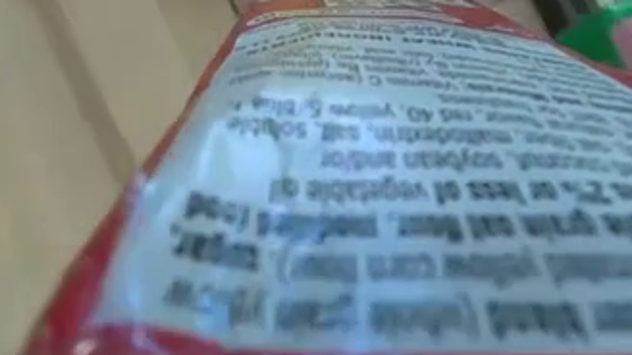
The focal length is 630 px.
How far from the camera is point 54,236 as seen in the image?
1.000ft

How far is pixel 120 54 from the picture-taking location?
1.050 ft

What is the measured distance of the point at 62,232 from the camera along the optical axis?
0.305 metres

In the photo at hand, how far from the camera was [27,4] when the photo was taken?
0.320m

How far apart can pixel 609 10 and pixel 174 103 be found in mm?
203

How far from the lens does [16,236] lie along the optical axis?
0.303 meters

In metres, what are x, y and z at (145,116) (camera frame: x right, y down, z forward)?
(-0.085, -0.030, 0.316)

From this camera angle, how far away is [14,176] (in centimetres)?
30.7

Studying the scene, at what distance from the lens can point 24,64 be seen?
31.5 centimetres

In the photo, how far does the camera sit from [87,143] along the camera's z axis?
31.2 centimetres

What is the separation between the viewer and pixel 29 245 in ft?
0.995

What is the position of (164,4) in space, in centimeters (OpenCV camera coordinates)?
(-7.8, -8.9, 32.6)

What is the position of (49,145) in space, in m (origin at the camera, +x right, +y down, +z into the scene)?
(-0.132, -0.016, 0.311)
